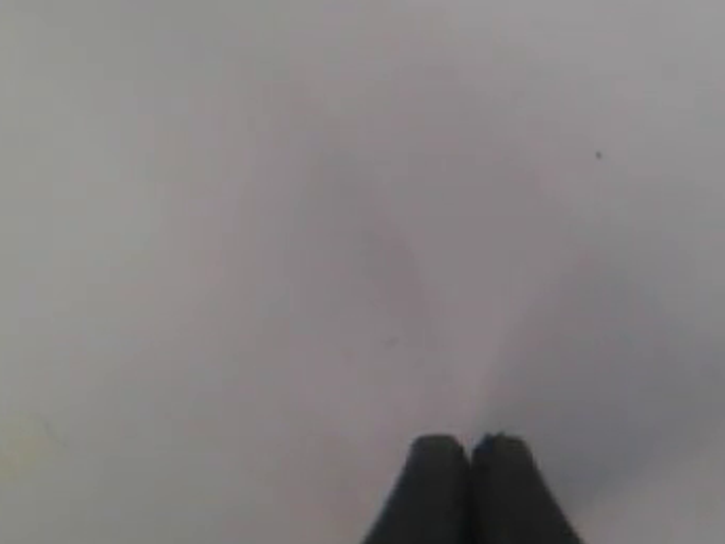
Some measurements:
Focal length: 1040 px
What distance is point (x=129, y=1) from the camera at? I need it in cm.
13.3 cm.

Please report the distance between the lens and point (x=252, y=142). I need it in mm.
135 mm.

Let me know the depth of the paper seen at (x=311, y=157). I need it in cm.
13.7 cm.

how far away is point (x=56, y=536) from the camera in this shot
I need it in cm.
12.6 cm.

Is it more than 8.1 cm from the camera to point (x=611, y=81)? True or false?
True.

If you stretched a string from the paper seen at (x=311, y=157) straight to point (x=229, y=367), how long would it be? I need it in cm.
2.9 cm.

